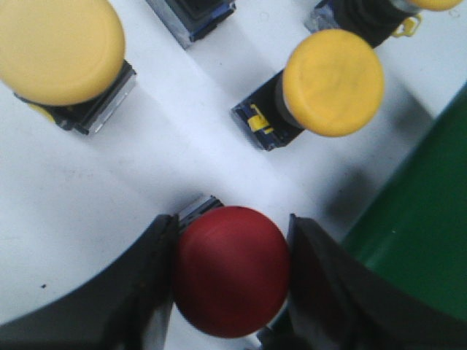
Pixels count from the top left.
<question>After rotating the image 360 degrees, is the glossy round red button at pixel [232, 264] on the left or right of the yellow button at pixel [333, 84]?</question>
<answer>left</answer>
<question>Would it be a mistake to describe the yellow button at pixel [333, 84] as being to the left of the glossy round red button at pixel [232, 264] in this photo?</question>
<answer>yes</answer>
